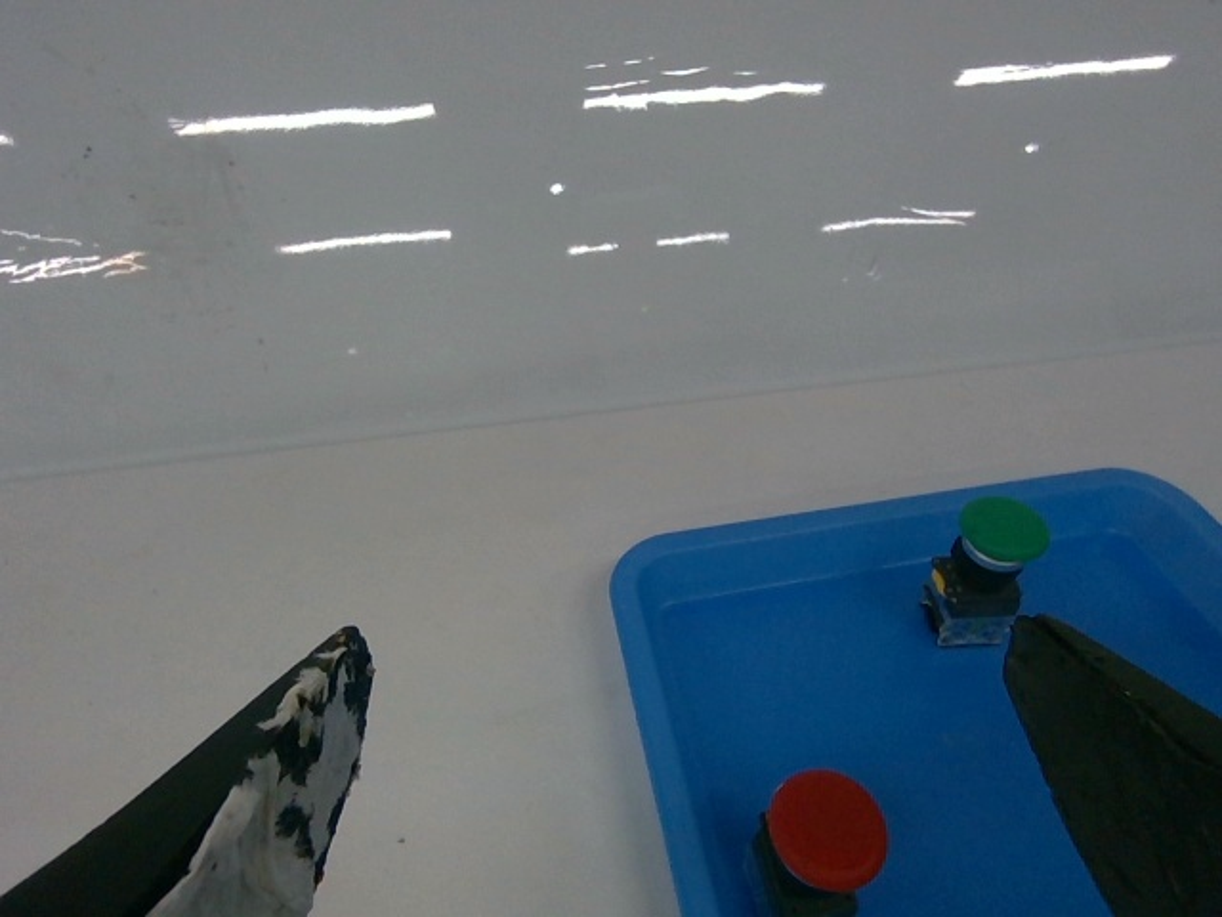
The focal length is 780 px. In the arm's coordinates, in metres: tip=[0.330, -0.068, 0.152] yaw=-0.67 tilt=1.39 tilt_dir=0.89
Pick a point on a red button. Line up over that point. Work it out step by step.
Red button: pixel (827, 831)
Going straight down, the gripper lands: below the picture
Error right in the picture ≈ 0.054 m
Error up in the picture ≈ 0.052 m
Picture right, in the arm's axes = (cos(yaw), sin(yaw)) = (cos(-0.67), sin(-0.67)) = (0.784, -0.621)
Picture up, in the arm's axes = (-sin(yaw), cos(yaw)) = (0.621, 0.784)
Move = error right * picture right + error up * picture up = 0.054 * (0.784, -0.621) + 0.052 * (0.621, 0.784) = (0.075, 0.007) m
New position = tip + move = (0.330, -0.068) + (0.075, 0.007) = (0.405, -0.061) m
Length of the move = sqrt(0.075^2 + 0.007^2) = 0.075 m
Lined up before the move (within 0.02 m)? 0.075 >= 0.02, so no
